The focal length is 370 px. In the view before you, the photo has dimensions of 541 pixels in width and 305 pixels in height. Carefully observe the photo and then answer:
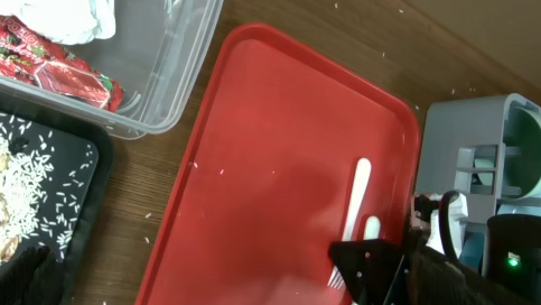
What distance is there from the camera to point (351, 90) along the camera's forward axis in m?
0.463

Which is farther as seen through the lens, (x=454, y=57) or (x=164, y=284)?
(x=454, y=57)

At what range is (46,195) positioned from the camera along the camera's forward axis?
0.292 m

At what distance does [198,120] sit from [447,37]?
0.421 m

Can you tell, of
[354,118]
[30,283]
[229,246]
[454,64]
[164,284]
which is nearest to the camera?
[30,283]

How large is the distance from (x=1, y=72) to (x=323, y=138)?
0.329m

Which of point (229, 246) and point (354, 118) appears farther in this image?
point (354, 118)

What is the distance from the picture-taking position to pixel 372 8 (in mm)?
494

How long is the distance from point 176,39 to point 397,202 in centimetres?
33.9

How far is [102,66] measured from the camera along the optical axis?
12.48 inches

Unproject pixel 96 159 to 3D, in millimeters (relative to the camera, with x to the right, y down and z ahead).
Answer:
(-156, 7, 313)

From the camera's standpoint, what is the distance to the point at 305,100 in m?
0.428

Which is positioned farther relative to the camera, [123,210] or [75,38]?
[123,210]

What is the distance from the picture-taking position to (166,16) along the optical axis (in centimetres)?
34.9

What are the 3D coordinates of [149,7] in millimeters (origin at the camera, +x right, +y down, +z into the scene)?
(-119, -143, 341)

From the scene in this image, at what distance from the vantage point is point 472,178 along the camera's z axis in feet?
1.519

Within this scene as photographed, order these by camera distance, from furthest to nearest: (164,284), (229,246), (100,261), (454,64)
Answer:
(454,64) → (229,246) → (164,284) → (100,261)

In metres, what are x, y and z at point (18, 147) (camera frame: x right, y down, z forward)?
(-0.210, -0.004, 0.282)

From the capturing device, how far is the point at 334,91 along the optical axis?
449mm

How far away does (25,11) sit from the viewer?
0.859 feet

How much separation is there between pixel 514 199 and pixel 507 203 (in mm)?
26

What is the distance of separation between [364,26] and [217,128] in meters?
0.254

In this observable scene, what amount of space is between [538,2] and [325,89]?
0.304 metres
